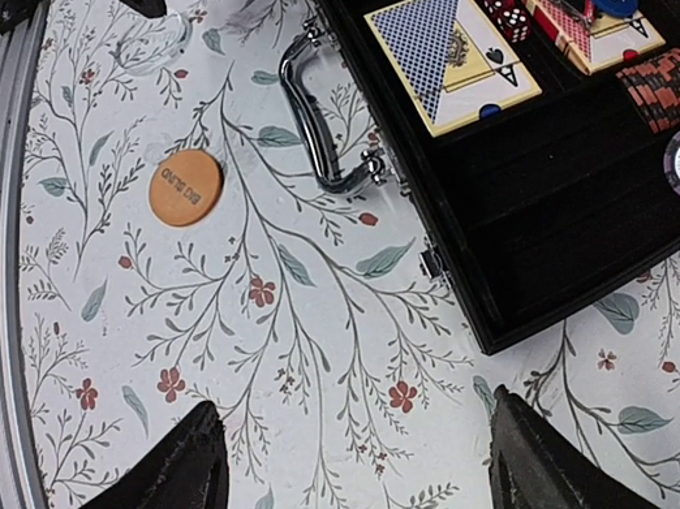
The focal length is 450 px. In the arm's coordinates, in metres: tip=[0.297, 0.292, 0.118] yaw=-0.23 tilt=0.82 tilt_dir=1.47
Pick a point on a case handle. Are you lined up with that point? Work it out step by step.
Case handle: pixel (314, 132)
Spot straight below the gripper: (390, 390)
Gap right in the picture ≈ -0.035 m
Gap up in the picture ≈ 0.135 m
Picture right, in the arm's axes = (cos(yaw), sin(yaw)) = (cos(-0.23), sin(-0.23)) = (0.974, -0.228)
Picture up, in the arm's axes = (-sin(yaw), cos(yaw)) = (0.228, 0.974)
Move = gap right × picture right + gap up × picture up = -0.035 × (0.974, -0.228) + 0.135 × (0.228, 0.974) = (-0.003, 0.139) m
Target = tip + move = (0.297, 0.292) + (-0.003, 0.139) = (0.294, 0.431) m
Length of the move = √((-0.003)² + 0.139²) = 0.139 m
Lined up (within 0.02 m)? 0.139 ≥ 0.02, so no
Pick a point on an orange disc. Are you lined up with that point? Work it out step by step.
Orange disc: pixel (186, 184)
Spot straight below the gripper: (390, 390)
Gap right in the picture ≈ -0.113 m
Gap up in the picture ≈ 0.114 m
Picture right, in the arm's axes = (cos(yaw), sin(yaw)) = (cos(-0.23), sin(-0.23)) = (0.974, -0.228)
Picture up, in the arm's axes = (-sin(yaw), cos(yaw)) = (0.228, 0.974)
Move = gap right × picture right + gap up × picture up = -0.113 × (0.974, -0.228) + 0.114 × (0.228, 0.974) = (-0.084, 0.137) m
Target = tip + move = (0.297, 0.292) + (-0.084, 0.137) = (0.213, 0.429) m
Length of the move = √((-0.084)² + 0.137²) = 0.161 m
Lined up (within 0.02 m)? 0.161 ≥ 0.02, so no
